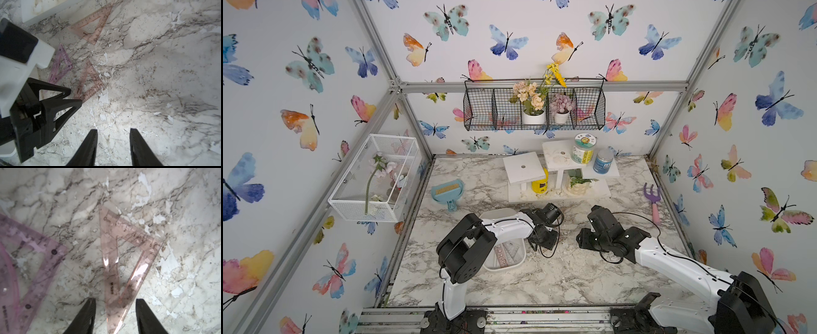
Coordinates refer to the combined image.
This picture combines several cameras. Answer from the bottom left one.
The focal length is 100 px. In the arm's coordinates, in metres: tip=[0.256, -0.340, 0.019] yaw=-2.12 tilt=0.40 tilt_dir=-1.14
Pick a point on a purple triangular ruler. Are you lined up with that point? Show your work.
Purple triangular ruler: at (18, 263)
Going straight down, the gripper lands at: (113, 297)
Gap right in the image ≈ -0.079 m
Gap up in the image ≈ 0.039 m
Image right, in the arm's axes = (cos(yaw), sin(yaw)) = (cos(-2.12), sin(-2.12)) = (-0.522, -0.853)
Image up, in the arm's axes = (-sin(yaw), cos(yaw)) = (0.853, -0.522)
Move = gap right × image right + gap up × image up = -0.079 × (-0.522, -0.853) + 0.039 × (0.853, -0.522) = (0.075, 0.047) m
New position = tip + move = (0.256, -0.340) + (0.075, 0.047) = (0.331, -0.293) m
Length of the move = √(0.075² + 0.047²) = 0.089 m
Lined up (within 0.02 m)? 0.089 ≥ 0.02, so no
